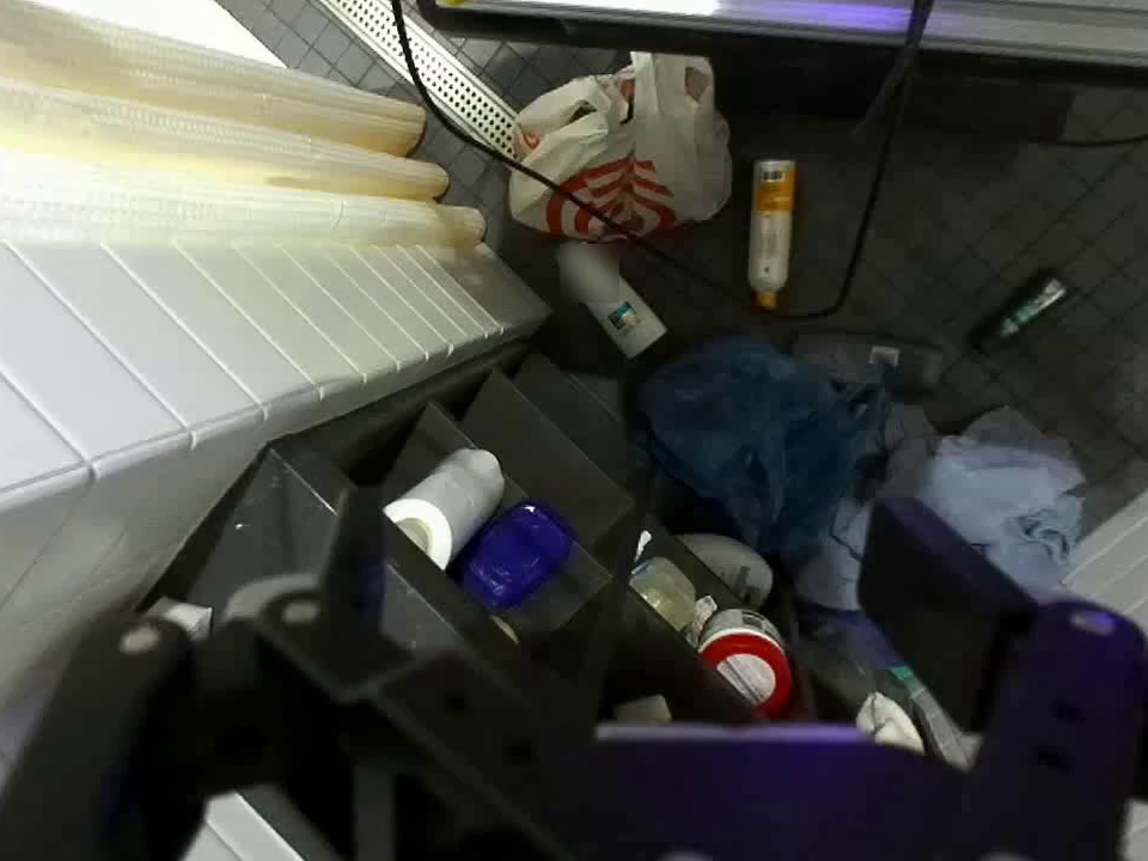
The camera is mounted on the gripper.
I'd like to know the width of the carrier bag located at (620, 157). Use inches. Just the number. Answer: 10.5
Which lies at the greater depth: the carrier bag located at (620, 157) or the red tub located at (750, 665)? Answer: carrier bag
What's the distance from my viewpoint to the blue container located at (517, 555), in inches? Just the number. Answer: 32.3
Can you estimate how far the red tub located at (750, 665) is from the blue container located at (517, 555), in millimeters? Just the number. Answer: 323
